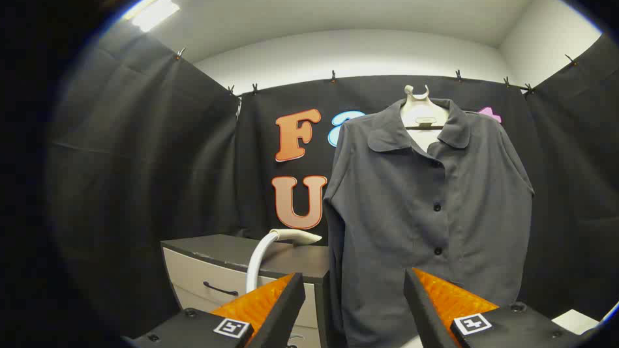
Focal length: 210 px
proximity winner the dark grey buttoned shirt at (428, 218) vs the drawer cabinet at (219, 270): dark grey buttoned shirt
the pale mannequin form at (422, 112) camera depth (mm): 420
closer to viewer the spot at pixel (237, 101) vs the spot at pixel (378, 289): spot at pixel (378, 289)
